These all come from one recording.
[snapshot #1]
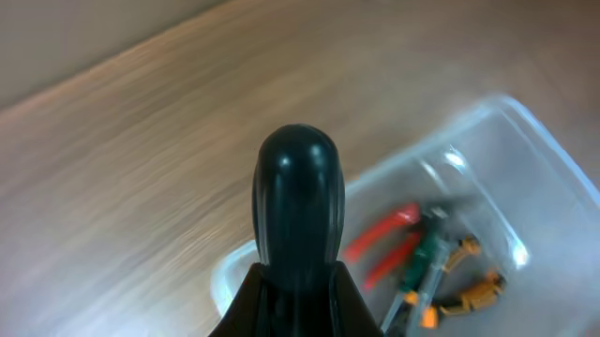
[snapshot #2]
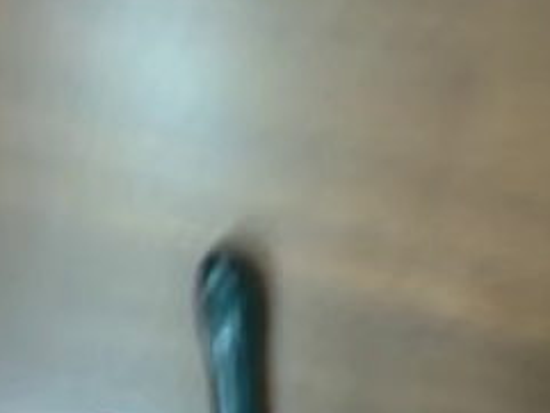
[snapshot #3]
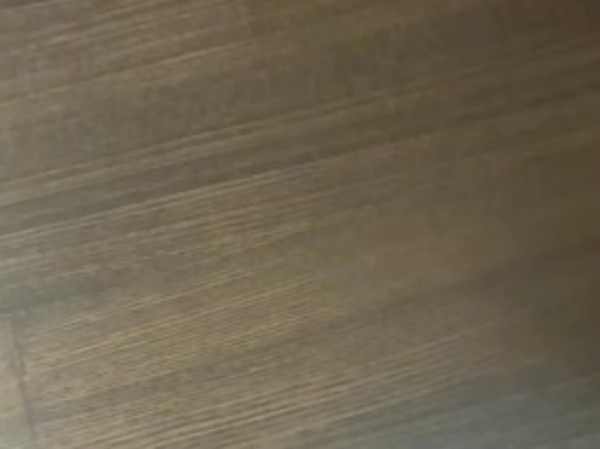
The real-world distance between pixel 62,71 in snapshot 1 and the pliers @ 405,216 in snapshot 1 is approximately 43 cm.
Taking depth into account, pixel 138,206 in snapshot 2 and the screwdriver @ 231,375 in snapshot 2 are 8 cm apart.
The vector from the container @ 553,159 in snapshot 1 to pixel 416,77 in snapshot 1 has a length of 19 cm.
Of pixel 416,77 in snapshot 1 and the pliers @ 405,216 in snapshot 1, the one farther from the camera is pixel 416,77 in snapshot 1.
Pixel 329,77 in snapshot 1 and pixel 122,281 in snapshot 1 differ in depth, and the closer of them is pixel 122,281 in snapshot 1.
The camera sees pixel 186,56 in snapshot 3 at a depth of 39 cm.
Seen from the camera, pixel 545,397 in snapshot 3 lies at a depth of 40 cm.
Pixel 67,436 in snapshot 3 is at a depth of 35 cm.
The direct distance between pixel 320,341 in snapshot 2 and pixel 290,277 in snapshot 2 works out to 3 cm.
